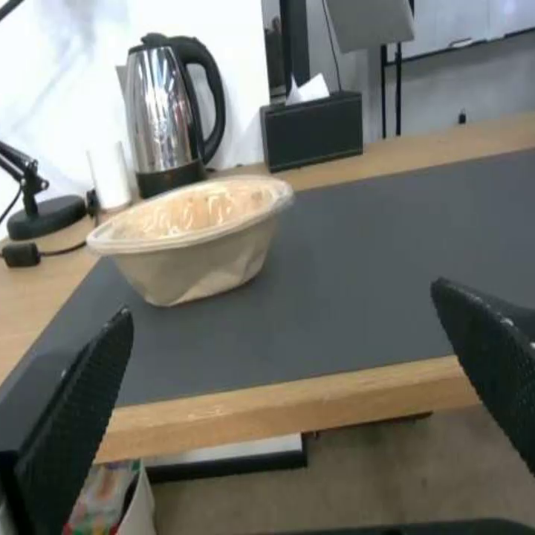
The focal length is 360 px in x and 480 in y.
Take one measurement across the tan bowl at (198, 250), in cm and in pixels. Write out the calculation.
Physical span ~ 12.3 cm
Edge pixels: (181, 188), (211, 294)
Span in the image = sqrt((211 - 181)**2 + (294 - 188)**2) = 110 px
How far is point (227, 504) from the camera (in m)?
1.162
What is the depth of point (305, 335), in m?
0.289
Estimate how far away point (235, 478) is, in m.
1.230
